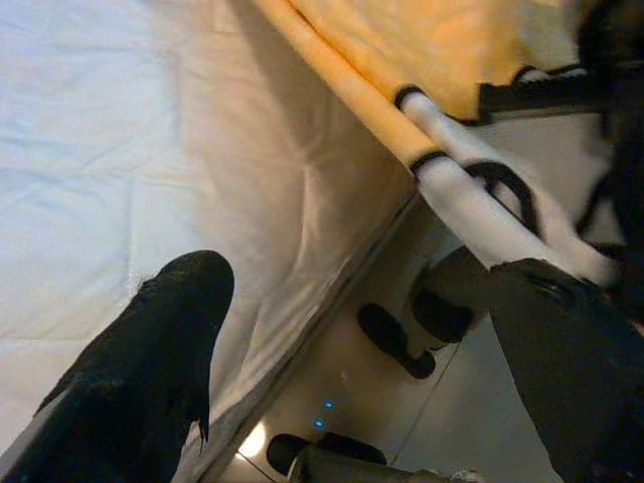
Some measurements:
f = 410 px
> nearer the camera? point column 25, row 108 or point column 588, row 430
Point column 588, row 430.
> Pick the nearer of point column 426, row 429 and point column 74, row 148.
Point column 74, row 148.
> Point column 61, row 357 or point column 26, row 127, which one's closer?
Point column 61, row 357.
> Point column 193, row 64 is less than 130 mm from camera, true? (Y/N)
N.
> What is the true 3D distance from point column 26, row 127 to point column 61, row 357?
Approx. 162 mm.
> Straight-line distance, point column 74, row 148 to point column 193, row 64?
Approx. 108 mm.
